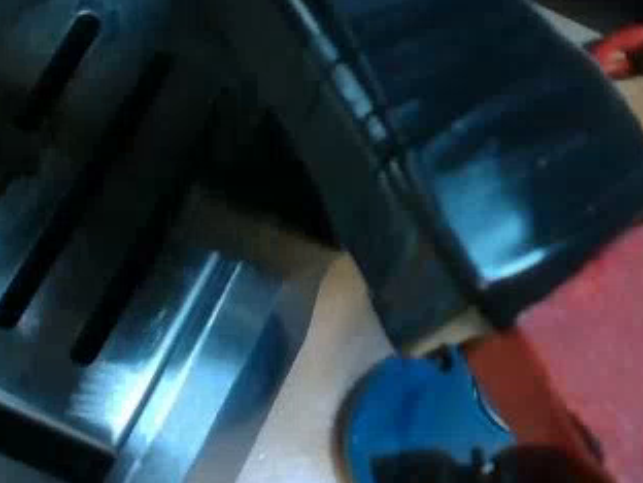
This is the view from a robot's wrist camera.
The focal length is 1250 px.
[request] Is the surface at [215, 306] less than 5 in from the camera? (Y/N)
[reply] N
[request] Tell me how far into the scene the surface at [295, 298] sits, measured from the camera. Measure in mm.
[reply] about 276 mm
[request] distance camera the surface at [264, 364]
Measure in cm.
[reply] about 26.7 cm
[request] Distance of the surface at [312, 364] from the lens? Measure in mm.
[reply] about 306 mm
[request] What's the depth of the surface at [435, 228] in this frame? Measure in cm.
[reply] about 11.7 cm
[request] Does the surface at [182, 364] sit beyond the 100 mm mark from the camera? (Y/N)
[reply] Y
